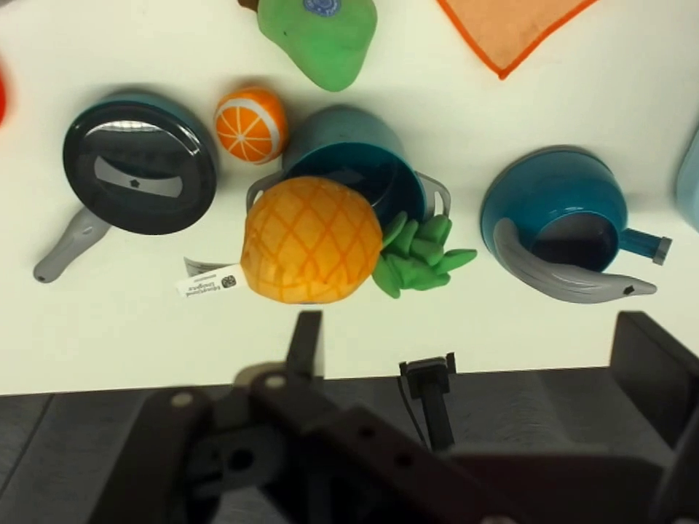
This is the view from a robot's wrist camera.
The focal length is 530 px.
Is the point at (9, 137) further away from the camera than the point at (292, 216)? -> Yes
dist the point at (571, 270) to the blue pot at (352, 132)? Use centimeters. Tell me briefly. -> Best guess: 18.9 centimetres.
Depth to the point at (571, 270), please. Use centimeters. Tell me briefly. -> Maybe 39.2 centimetres.
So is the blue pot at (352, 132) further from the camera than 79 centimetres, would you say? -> No
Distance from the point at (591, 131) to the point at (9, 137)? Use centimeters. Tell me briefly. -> Roughly 47.1 centimetres in a straight line.
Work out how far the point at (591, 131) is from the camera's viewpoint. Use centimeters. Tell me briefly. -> Close to 45.3 centimetres.
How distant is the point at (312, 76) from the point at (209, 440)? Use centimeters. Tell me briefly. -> Close to 30.7 centimetres.
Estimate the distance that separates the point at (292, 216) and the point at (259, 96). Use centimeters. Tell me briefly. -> The distance is about 11.5 centimetres.
